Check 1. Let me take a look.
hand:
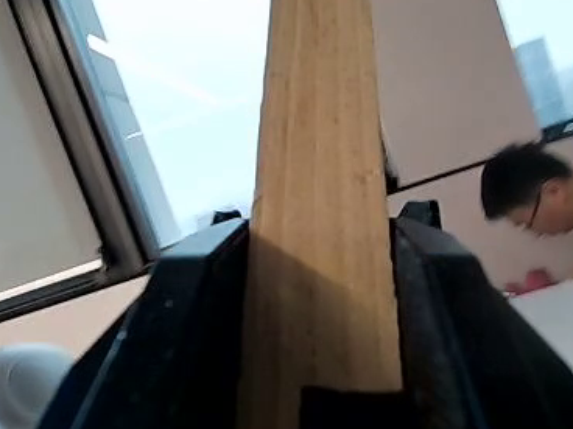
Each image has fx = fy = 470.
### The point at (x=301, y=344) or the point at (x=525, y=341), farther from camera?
the point at (x=301, y=344)

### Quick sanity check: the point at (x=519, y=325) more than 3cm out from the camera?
yes

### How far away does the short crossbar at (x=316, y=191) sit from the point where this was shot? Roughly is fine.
9cm

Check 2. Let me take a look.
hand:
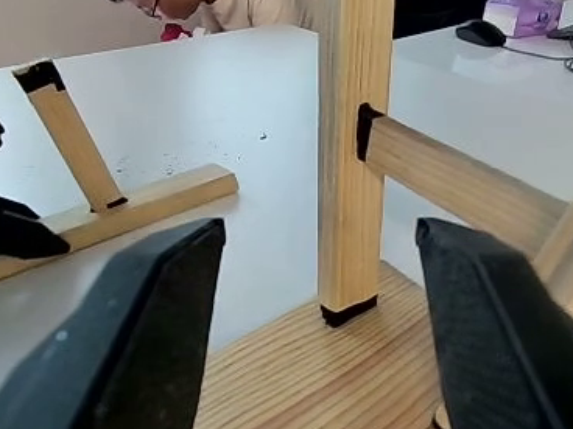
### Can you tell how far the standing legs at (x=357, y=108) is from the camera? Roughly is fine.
20cm

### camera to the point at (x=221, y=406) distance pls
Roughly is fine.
22cm

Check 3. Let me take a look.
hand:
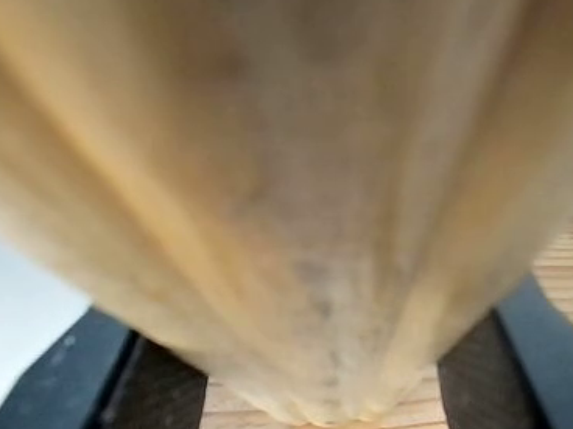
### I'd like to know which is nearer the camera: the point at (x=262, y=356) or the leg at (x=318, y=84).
the leg at (x=318, y=84)

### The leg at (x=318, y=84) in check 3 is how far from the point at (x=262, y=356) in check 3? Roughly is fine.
5cm

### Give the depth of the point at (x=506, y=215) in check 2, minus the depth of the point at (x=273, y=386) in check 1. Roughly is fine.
7cm

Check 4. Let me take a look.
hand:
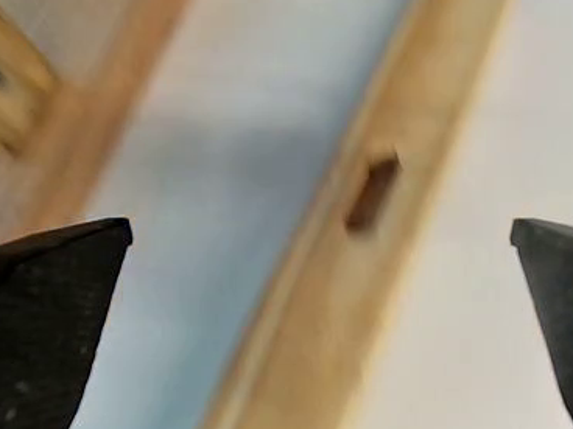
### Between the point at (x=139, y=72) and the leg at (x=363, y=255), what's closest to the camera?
the leg at (x=363, y=255)

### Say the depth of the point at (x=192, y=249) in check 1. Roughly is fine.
8cm

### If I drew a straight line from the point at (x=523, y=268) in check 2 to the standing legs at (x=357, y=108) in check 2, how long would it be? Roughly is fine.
14cm

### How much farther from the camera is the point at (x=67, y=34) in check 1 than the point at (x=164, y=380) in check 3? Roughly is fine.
143cm

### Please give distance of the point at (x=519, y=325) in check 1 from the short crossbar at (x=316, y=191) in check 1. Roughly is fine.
5cm

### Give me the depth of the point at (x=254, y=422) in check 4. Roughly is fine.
13cm

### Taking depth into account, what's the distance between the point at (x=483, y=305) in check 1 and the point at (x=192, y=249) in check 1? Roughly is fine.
5cm

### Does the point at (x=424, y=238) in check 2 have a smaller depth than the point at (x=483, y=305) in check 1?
no

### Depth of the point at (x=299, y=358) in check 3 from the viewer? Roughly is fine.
7cm

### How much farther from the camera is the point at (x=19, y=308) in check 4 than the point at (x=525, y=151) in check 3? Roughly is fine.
3cm

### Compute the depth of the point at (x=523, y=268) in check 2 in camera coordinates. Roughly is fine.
7cm

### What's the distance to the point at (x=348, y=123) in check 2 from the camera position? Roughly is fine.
20cm

